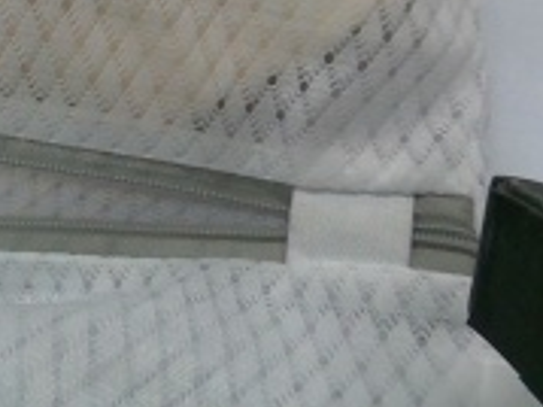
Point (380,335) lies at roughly 13.3 cm from the camera.
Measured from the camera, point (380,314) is 13.2 cm away.
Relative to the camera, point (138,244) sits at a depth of 13.4 cm.
